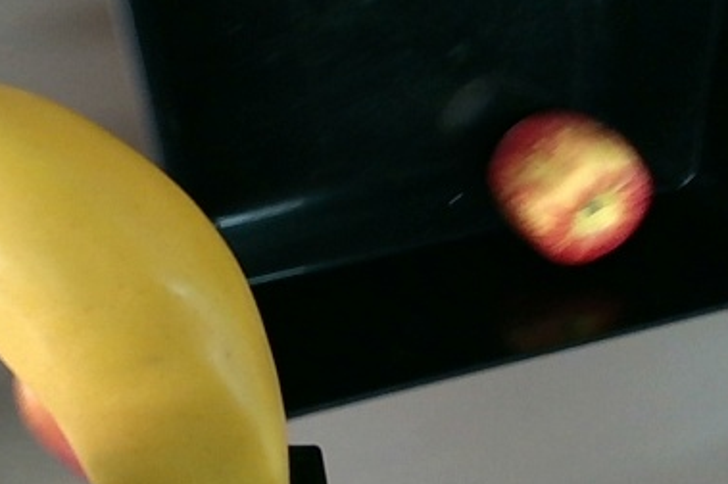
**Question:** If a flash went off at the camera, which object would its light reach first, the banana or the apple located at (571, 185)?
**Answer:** the banana

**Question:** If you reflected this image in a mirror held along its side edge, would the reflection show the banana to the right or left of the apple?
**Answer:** right

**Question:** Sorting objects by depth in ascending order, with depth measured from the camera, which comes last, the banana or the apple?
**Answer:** the apple

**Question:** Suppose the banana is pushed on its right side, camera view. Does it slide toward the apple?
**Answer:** no

